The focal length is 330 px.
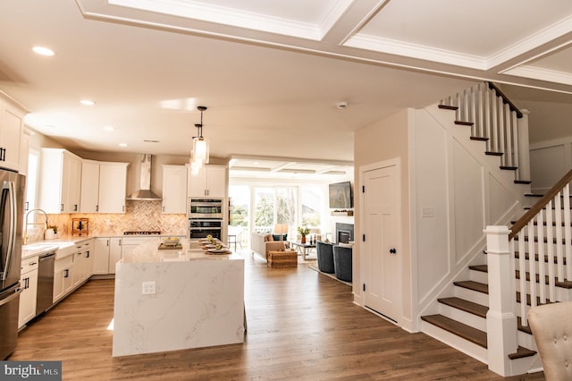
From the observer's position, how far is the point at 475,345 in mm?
3211

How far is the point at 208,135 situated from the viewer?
5.55 m

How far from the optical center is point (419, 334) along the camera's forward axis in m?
3.87

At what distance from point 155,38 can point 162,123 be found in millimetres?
2579

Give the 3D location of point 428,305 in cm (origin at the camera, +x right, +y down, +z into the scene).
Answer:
(170, 137, 400)

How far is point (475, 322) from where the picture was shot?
349 cm

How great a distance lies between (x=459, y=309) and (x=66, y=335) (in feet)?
14.5

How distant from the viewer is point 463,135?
4270mm

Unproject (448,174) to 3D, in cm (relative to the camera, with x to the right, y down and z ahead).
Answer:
(201, -19, 414)

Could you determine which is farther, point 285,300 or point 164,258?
point 285,300

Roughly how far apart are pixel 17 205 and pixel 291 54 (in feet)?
9.87

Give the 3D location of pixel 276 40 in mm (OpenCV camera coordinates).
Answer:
(-69, -1101, 2459)

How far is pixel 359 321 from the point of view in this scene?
430 cm

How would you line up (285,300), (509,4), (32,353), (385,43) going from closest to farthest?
1. (509,4)
2. (385,43)
3. (32,353)
4. (285,300)

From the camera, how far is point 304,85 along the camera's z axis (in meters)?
3.37

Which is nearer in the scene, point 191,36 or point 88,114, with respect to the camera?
point 191,36

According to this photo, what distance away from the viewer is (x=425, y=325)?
389cm

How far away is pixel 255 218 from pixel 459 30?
34.7ft

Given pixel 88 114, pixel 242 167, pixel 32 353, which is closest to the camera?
pixel 32 353

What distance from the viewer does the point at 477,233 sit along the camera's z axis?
166 inches

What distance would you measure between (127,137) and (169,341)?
12.4ft

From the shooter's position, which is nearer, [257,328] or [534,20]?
[534,20]

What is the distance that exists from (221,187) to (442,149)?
4.87 metres
